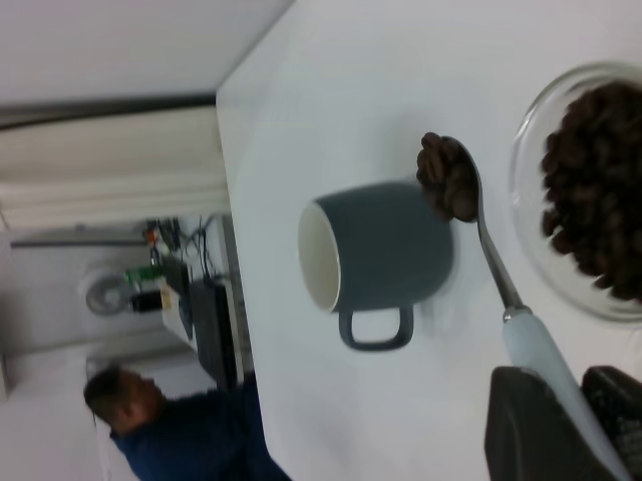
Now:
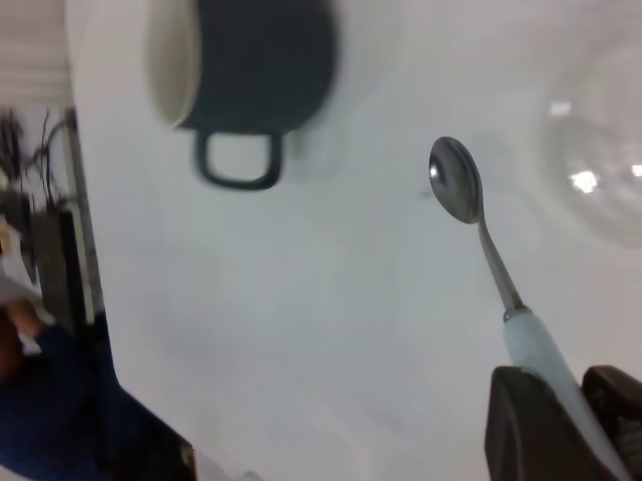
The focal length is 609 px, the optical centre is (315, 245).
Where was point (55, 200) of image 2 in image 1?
[211, 275]
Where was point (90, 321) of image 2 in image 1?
[240, 381]
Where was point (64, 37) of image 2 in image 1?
[222, 158]
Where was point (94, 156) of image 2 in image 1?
[248, 260]
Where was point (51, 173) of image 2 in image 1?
[207, 252]
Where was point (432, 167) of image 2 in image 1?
hidden
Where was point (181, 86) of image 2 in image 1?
[328, 279]
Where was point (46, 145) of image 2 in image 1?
[203, 229]
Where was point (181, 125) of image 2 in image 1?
[330, 311]
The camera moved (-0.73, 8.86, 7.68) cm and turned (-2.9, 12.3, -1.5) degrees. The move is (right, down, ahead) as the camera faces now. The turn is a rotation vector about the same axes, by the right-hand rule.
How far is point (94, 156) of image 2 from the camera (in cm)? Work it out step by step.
In image 1: (248, 260)
Lens distortion: small
With the camera's turn undone = (248, 260) rotated by (2.9, -12.3, 1.5) degrees = (110, 225)
Disparity in y = 225 - 156 = 69 px
Pixels from centre = 225 - 245 = -20 px
Depth = (focal length · move down - pixels from centre · move ahead) / disparity = (609 · 8.86 - (-20) · 7.68) / 69 = (5395.74 - (-153.6)) / 69 = 5549.34 / 69 = 80.4 cm
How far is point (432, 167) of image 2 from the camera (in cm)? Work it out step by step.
In image 1: hidden, so can't triangulate
Depth ≈ 20.5 cm
